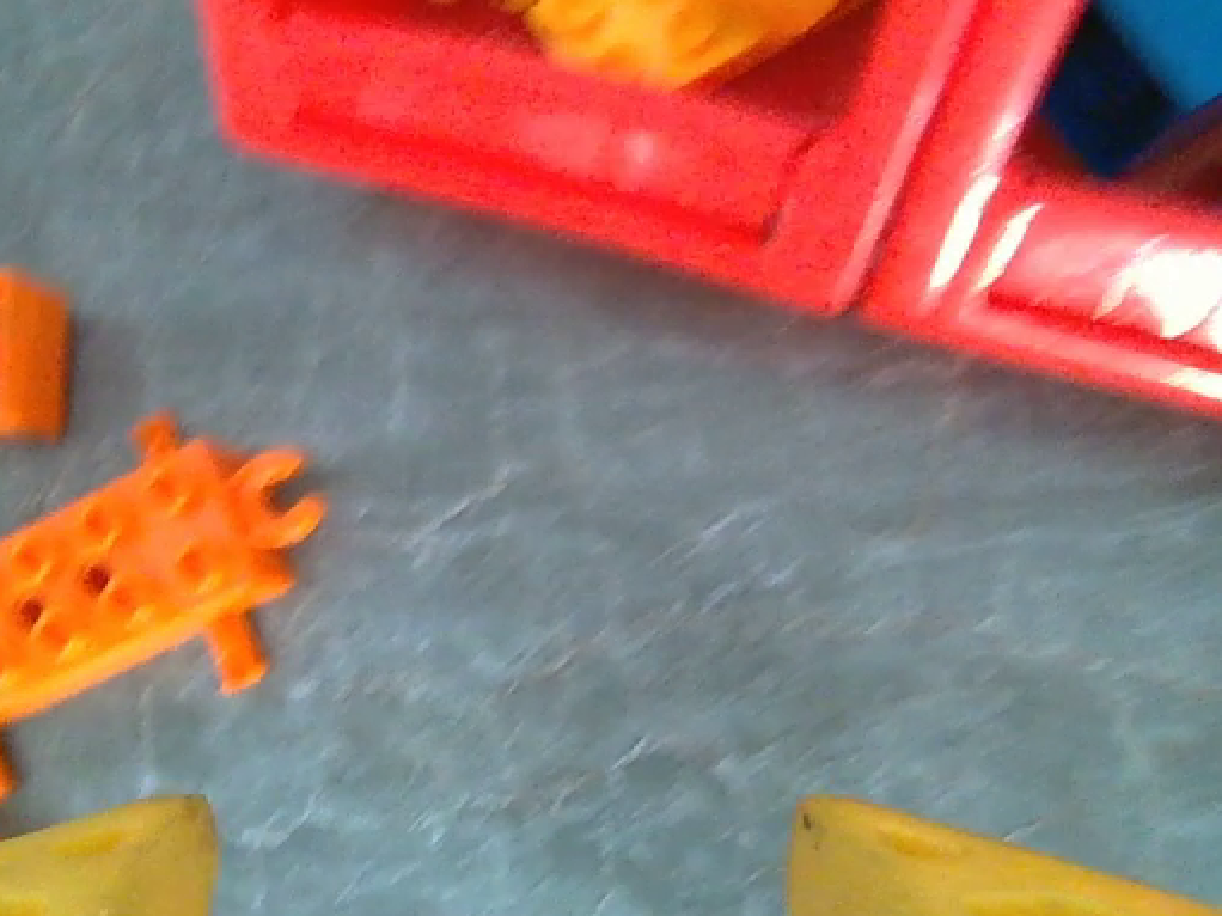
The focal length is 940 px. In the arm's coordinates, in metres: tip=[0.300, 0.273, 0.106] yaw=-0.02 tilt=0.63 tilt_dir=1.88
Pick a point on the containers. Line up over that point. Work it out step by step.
Containers: pixel (1161, 283)
Spot straight below the gripper: (608, 736)
Offset right in the image ≈ 0.085 m
Offset up in the image ≈ 0.069 m
Image right, in the arm's axes = (cos(yaw), sin(yaw)) = (cos(-0.02), sin(-0.02)) = (1.000, -0.020)
Image up, in the arm's axes = (-sin(yaw), cos(yaw)) = (0.020, 1.000)
Move = offset right * image right + offset up * image up = 0.085 * (1.000, -0.020) + 0.069 * (0.020, 1.000) = (0.086, 0.067) m
Target = tip + move = (0.300, 0.273) + (0.086, 0.067) = (0.386, 0.340) m
Distance to move = sqrt(0.086^2 + 0.067^2) = 0.109 m
Lined up already (within 0.02 m)? 0.109 >= 0.02, so no
